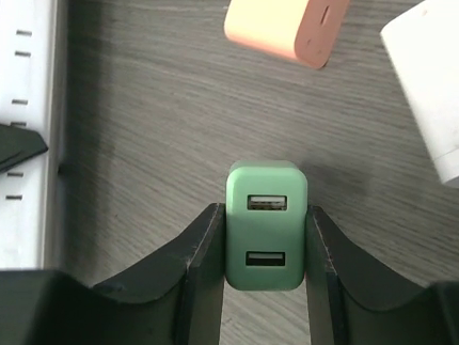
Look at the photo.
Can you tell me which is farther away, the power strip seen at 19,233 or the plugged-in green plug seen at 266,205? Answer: the power strip
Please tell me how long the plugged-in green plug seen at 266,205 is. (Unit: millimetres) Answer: 41 millimetres
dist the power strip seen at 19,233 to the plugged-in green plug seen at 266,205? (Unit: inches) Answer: 7 inches
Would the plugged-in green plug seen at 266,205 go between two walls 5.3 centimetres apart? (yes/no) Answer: yes
